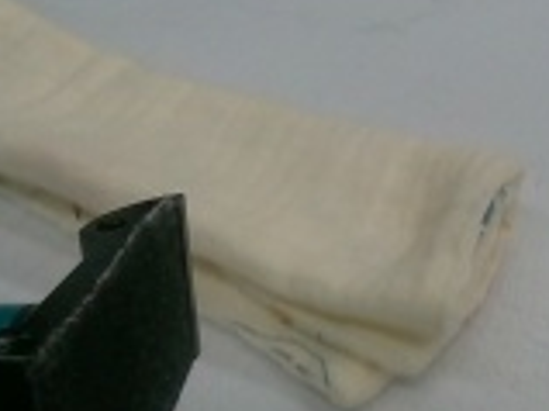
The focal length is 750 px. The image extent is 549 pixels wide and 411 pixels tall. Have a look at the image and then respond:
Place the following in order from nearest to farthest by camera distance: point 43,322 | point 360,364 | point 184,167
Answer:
point 43,322
point 360,364
point 184,167

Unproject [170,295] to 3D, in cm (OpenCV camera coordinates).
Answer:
(-1.2, 1.1, 9.7)

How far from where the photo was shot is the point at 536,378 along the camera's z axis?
174mm

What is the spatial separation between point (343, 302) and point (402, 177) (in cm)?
4.8

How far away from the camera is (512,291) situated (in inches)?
7.65

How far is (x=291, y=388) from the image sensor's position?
0.183m

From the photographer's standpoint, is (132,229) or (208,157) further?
(208,157)

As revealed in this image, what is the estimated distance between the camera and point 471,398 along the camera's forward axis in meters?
0.173

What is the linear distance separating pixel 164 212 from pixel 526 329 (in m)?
0.121

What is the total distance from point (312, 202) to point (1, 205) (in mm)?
102

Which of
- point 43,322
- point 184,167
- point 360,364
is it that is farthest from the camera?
point 184,167

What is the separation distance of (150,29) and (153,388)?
25.0 centimetres

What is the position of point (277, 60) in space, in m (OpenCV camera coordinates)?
(0.002, -0.056, 0.292)

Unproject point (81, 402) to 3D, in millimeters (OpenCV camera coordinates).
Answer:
(-18, 18, 74)

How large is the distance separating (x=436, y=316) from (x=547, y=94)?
12.9 centimetres

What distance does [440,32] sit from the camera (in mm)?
295

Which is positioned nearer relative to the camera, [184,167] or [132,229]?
[132,229]

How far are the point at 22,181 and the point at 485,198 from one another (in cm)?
14.4

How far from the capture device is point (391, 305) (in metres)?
0.168

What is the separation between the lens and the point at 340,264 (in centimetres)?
18.5

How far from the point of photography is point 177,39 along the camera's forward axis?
31.1cm

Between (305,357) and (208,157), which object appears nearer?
(305,357)

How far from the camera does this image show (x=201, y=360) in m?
0.193
